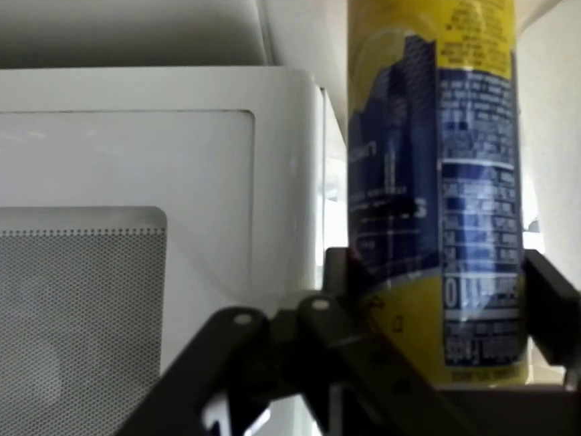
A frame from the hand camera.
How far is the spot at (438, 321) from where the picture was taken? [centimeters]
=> roughly 12.7cm
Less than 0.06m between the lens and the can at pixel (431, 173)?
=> no
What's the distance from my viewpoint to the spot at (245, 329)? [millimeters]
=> roughly 112mm
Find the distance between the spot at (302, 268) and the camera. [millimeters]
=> roughly 195mm
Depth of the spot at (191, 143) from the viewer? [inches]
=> roughly 8.1in
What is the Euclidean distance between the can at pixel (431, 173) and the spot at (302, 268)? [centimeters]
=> roughly 7.8cm
